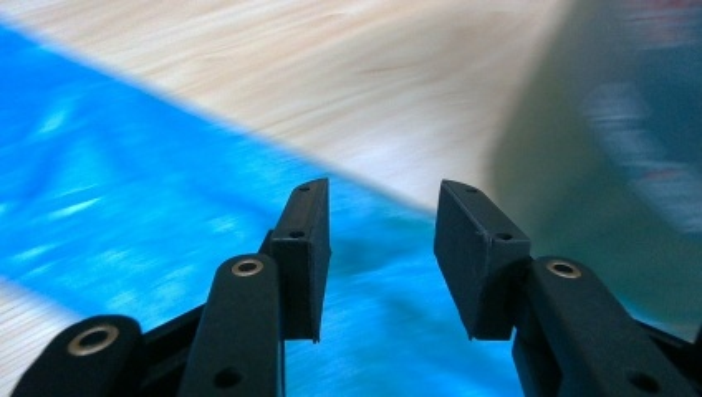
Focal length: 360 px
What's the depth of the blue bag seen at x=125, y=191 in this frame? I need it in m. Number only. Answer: 0.178
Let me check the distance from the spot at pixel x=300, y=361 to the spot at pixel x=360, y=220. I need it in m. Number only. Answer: 0.070
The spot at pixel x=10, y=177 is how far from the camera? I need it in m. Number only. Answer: 0.175
